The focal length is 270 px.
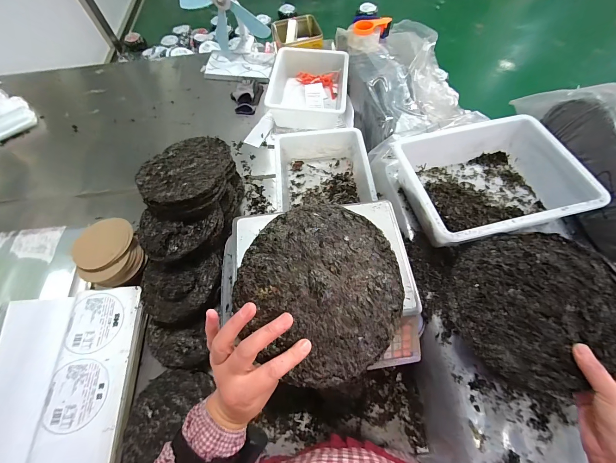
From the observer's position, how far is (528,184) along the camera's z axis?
68.2 centimetres

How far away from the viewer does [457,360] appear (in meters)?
0.53

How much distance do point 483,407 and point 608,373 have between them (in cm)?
23.9

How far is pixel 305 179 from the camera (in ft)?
3.01

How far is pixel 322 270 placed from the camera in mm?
312

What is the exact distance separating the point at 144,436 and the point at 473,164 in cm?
99.9

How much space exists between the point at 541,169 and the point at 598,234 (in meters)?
0.19

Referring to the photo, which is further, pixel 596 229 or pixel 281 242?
pixel 596 229

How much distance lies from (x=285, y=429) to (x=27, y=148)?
1.58 m

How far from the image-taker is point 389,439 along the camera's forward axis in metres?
0.59

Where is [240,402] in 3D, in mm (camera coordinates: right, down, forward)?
(-66, 168, 270)

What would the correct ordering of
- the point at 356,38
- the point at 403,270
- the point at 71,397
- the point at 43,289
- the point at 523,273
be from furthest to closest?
the point at 356,38 → the point at 43,289 → the point at 71,397 → the point at 403,270 → the point at 523,273

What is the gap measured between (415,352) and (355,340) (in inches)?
9.78

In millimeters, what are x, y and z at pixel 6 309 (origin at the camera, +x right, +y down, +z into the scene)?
(-814, 212, 738)

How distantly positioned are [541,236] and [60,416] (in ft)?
3.23

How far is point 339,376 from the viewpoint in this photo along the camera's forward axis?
1.037ft

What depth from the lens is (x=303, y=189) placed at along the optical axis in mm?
901

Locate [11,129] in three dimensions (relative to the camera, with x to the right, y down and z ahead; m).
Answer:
(-1.201, -0.411, 1.107)

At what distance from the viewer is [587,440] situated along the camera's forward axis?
29.8 centimetres

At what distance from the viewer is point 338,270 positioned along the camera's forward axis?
31.8 cm

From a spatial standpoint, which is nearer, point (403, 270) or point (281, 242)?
point (281, 242)

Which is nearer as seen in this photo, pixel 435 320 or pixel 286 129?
pixel 435 320

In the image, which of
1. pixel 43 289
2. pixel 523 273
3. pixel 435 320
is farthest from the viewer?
pixel 43 289
